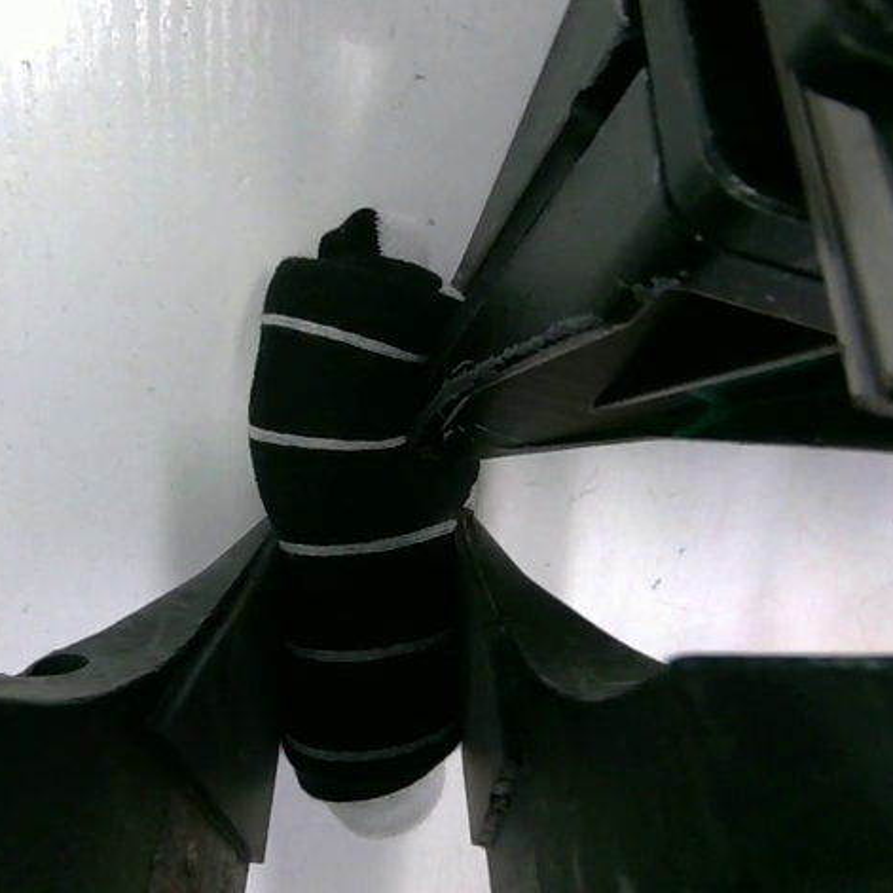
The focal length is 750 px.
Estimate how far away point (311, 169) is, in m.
0.130
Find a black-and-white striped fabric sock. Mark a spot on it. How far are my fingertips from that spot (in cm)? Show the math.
Where the fingertips would meet: pixel (371, 526), depth: about 14.9 cm
Black-and-white striped fabric sock: pixel (364, 509), depth: about 12.0 cm
Ahead = object depth - fingertip depth = 12.0 - 14.9 = -2.9 cm
Right of the fingertips: about 0.0 cm
Down from the fingertips: about -0.6 cm
Distance = sqrt(ahead^2 + right^2 + down^2) = sqrt((-2.9)^2 + 0.0^2 + (-0.6)^2) = 3.0 cm
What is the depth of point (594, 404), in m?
0.104
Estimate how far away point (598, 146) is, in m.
0.073
